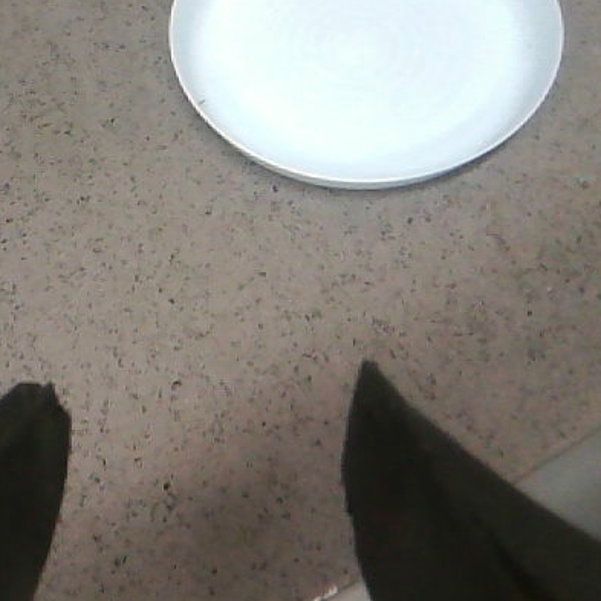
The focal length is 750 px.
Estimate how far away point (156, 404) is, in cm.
30.5
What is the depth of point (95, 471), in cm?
29.5
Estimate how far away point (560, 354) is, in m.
0.299
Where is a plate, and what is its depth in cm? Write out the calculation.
Location: (364, 48)
Opposite edges: (172, 61), (560, 61)
Apparent size = 560 − 172 = 388 px
Actual size ≈ 17.7 cm
Depth = focal length × actual size / apparent size = 750 × 17.7 / 388 = 34.2 cm
